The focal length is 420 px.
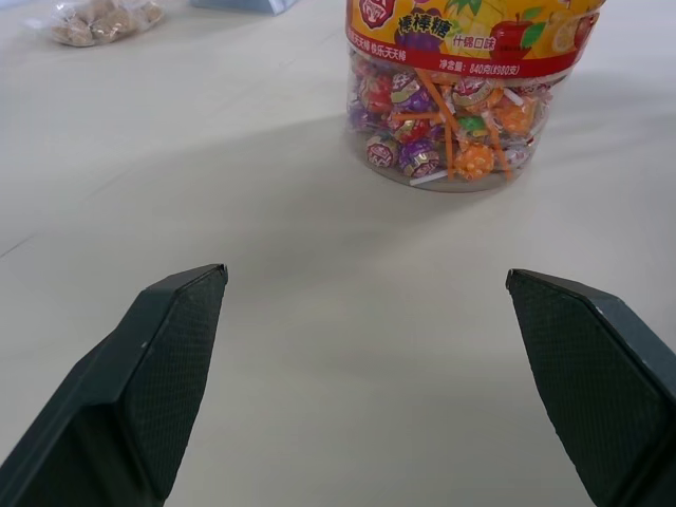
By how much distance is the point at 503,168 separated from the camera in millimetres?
241

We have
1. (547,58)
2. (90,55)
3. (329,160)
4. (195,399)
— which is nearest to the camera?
(195,399)

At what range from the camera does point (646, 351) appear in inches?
2.46

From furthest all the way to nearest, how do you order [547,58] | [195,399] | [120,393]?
[547,58] → [195,399] → [120,393]

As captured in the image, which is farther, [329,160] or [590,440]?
[329,160]

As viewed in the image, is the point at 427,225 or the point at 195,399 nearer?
the point at 195,399

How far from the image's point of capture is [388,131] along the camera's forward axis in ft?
0.81

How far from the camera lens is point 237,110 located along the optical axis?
0.32 m

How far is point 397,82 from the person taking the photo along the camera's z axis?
0.22m

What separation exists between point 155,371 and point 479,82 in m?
0.20

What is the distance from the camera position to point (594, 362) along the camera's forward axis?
0.07m

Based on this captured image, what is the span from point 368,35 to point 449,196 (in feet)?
0.34

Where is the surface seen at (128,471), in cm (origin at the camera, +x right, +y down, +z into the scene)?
(-3.1, 3.2, 6.1)

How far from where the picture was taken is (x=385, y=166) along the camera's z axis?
0.26 m

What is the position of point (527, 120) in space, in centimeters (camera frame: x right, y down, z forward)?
(10.2, -7.2, 22.2)

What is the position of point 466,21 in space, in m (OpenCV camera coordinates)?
(0.058, -0.106, 0.186)

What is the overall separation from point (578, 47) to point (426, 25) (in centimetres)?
7.6

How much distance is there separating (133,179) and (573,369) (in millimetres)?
262

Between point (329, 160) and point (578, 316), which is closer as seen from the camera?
point (578, 316)

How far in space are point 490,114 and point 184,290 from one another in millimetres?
195

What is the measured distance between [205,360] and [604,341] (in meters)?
0.07

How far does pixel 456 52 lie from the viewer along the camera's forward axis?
0.20 m

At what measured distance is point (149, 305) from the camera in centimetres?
7.1
